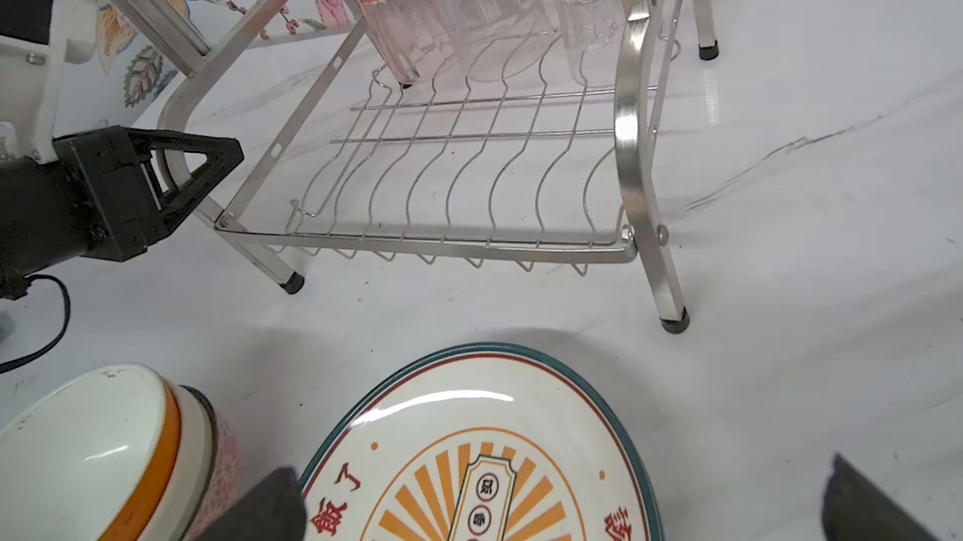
Q: Nudging the dish rack near [631, 116] so it sits further from the image's vertical centre line means moving it which way, right or left?
(1) left
(2) right
A: (2) right
Q: Cropping away the half of the image with the part of the dish rack near [631, 116], which half would be kept, right or left?
(1) right
(2) left
A: (2) left
